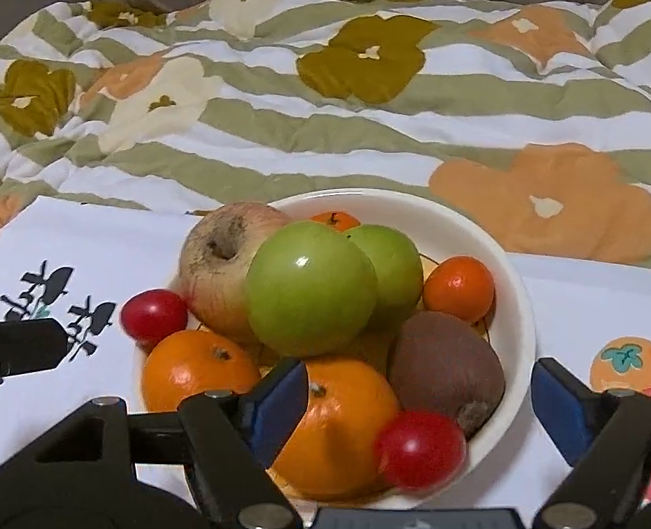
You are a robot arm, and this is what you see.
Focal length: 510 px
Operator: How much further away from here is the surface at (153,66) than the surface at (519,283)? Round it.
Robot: 78 centimeters.
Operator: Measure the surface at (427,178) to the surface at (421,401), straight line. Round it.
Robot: 47 centimeters.
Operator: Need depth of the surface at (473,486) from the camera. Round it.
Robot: 21 centimeters.
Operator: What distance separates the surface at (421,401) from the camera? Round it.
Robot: 20 centimeters.
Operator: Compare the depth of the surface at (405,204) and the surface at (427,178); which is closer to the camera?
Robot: The surface at (405,204).
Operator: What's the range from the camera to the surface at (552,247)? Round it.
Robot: 52 centimeters.
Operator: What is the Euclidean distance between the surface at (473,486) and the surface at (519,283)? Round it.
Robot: 10 centimeters.
